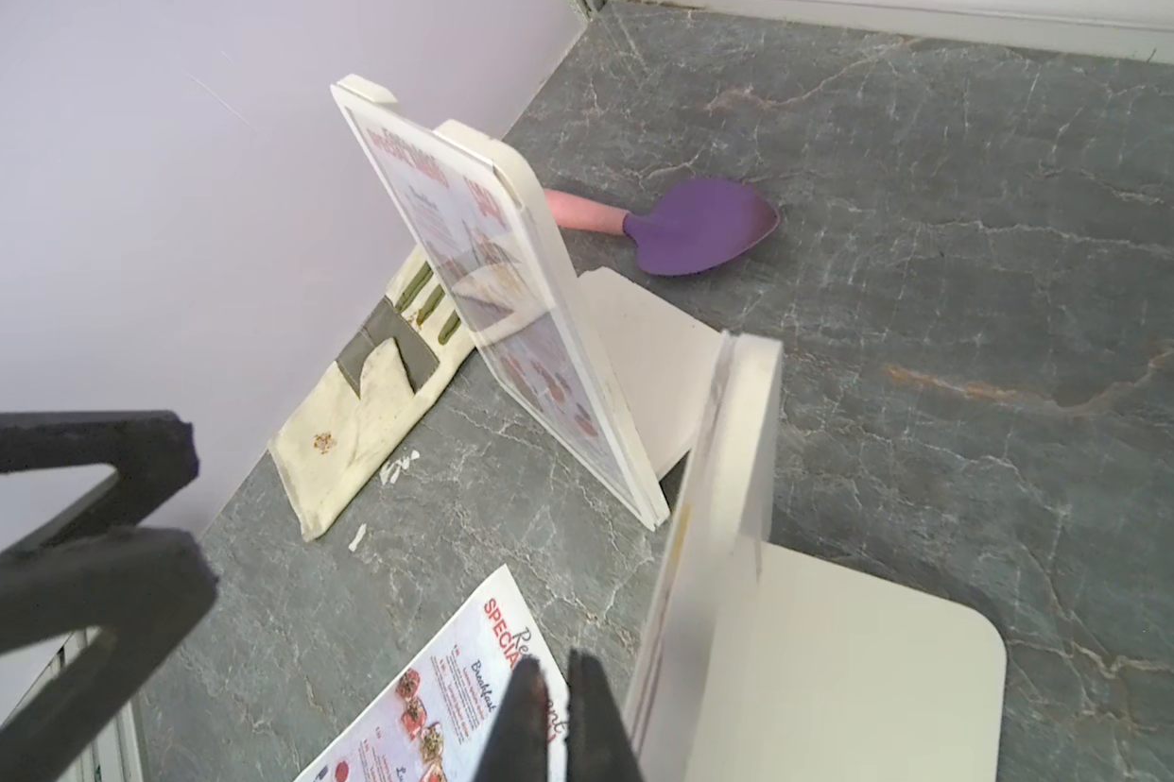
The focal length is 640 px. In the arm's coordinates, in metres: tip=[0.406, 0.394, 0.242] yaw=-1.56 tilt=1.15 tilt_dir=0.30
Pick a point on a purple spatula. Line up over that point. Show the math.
Purple spatula: pixel (703, 229)
Going straight down, the gripper lands at: (848, 769)
Error right in the picture: about -0.020 m
Error up in the picture: about 0.270 m
Picture right, in the arm's axes = (cos(yaw), sin(yaw)) = (cos(-1.56), sin(-1.56)) = (0.011, -1.000)
Picture up, in the arm's axes = (-sin(yaw), cos(yaw)) = (1.000, 0.011)
Move = error right * picture right + error up * picture up = -0.020 * (0.011, -1.000) + 0.270 * (1.000, 0.011) = (0.270, 0.023) m
Target = tip + move = (0.406, 0.394) + (0.270, 0.023) = (0.676, 0.417) m
Length of the move = sqrt(0.270^2 + 0.023^2) = 0.271 m
Lined up to begin with (within 0.02 m)? 0.271 >= 0.02, so no
